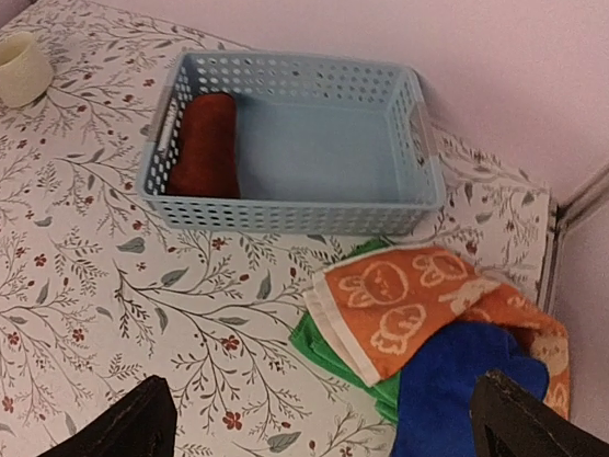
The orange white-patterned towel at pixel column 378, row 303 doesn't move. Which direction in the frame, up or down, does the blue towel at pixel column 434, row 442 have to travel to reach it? up
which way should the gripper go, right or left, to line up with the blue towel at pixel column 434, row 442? right
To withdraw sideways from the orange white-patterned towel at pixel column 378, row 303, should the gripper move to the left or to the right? left
